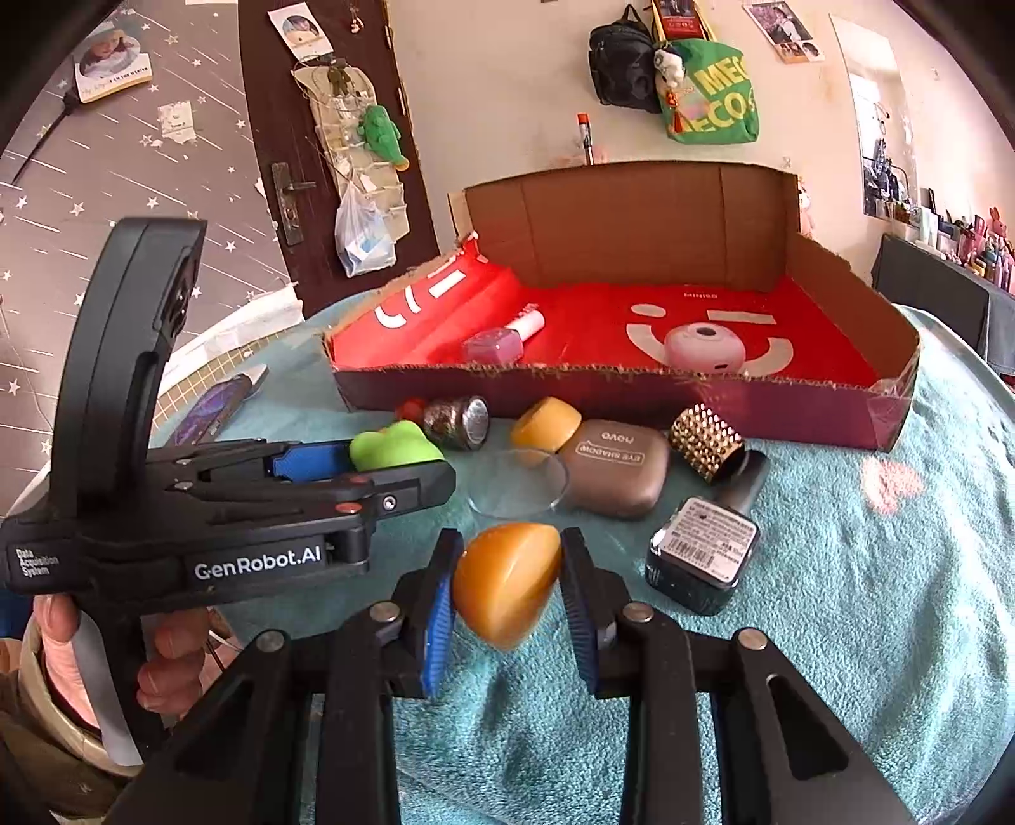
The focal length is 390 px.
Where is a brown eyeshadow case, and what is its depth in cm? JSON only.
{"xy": [615, 462], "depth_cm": 15.7}
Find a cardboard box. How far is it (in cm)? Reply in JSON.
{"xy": [706, 238], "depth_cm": 31.8}
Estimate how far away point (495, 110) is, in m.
1.051
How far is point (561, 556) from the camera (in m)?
0.103
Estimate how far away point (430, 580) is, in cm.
8.8
